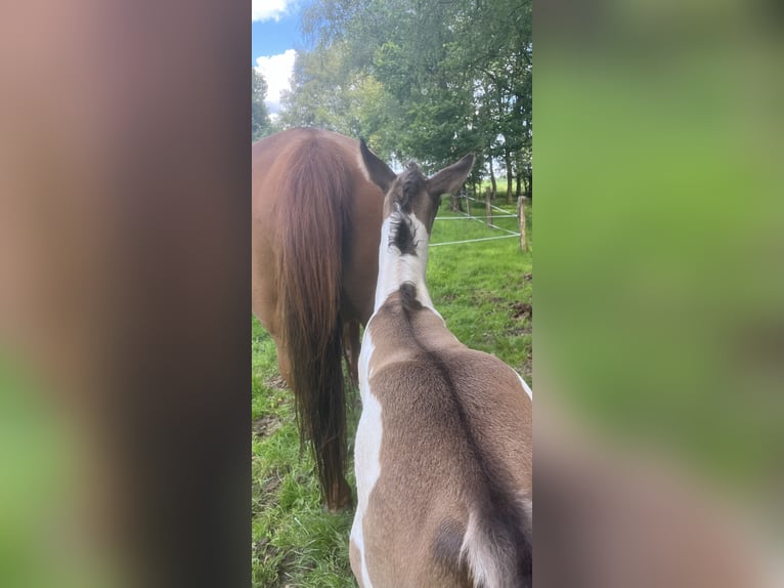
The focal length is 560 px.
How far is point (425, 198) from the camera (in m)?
2.147
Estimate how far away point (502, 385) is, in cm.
201.6
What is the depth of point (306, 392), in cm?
216.0
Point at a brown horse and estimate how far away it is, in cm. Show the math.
Position in the image: (316, 277)
Endpoints: (307, 129), (329, 507)
Span in the image = √((329 - 307)² + (507 - 129)²) = 379 px
Actual span ≈ 145.0 cm
Depth = focal length × actual span / span in the image = 560 × 145.0 / 379 = 214.2 cm
